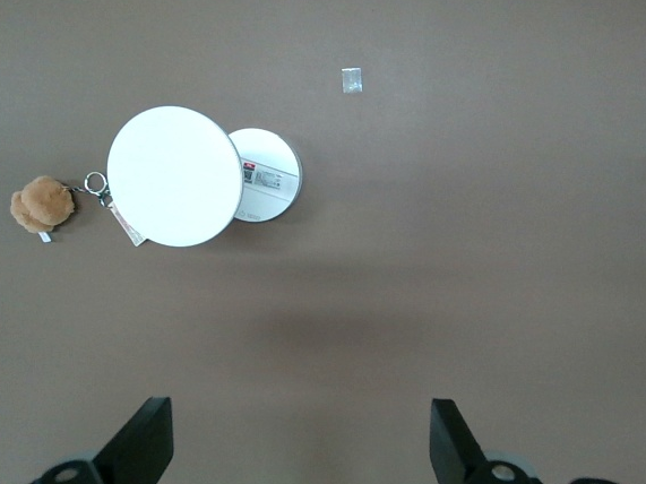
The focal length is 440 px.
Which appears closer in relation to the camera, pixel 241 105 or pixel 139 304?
pixel 241 105

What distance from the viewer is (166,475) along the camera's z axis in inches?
26.60

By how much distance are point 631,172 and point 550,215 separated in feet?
0.376

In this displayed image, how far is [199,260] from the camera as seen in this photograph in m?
0.611

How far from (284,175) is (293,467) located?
43.9cm

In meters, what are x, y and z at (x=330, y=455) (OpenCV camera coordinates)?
(0.012, 0.320, 0.653)

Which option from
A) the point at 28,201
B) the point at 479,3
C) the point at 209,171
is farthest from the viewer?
the point at 28,201

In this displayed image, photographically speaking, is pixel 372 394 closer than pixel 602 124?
No

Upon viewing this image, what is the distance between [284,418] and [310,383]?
0.228 ft

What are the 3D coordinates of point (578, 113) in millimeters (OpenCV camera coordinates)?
(325, -163, 547)

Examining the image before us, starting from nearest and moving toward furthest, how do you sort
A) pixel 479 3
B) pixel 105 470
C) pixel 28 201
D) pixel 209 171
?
pixel 105 470 → pixel 209 171 → pixel 479 3 → pixel 28 201

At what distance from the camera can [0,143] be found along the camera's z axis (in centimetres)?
59.7

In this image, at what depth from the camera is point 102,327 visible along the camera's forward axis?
637mm

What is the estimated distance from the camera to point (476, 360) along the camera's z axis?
61.3 centimetres

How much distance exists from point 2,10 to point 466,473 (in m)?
0.730

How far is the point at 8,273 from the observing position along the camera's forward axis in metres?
0.631

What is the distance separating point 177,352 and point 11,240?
0.920 ft

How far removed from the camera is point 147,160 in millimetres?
368

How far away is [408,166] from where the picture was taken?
0.572 m

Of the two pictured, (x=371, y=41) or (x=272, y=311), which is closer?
(x=371, y=41)

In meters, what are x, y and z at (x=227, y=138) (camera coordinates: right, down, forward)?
(-0.078, -0.085, 0.363)

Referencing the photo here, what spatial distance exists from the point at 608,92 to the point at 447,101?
20.1 centimetres

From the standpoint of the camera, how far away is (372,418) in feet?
2.093
